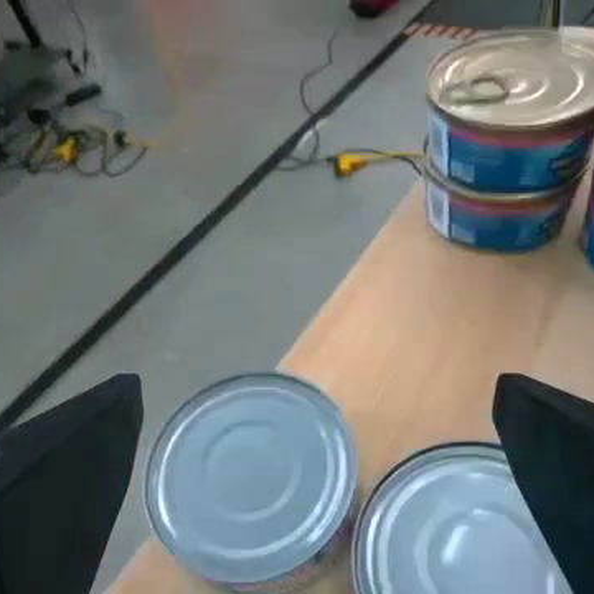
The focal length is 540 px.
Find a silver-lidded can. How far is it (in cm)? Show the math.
Pixel: (251, 484)
Edges: (146, 482), (355, 482)
Size in the image = 355 − 146 = 209 px
True size ≈ 8.0 cm
Distance = focal length × true size ÷ size in the image = 540 × 8.0 ÷ 209 = 20.7 cm
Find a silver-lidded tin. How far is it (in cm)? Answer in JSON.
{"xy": [449, 537], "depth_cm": 17.0}
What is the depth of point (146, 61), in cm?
280.1
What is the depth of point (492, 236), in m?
0.278
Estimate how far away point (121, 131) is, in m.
2.388
